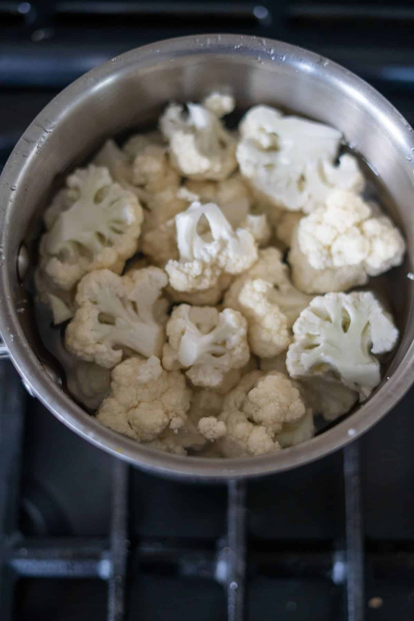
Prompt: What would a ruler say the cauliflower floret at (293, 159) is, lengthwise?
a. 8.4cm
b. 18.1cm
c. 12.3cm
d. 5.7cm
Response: d

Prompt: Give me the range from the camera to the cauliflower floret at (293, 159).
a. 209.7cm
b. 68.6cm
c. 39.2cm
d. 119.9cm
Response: c

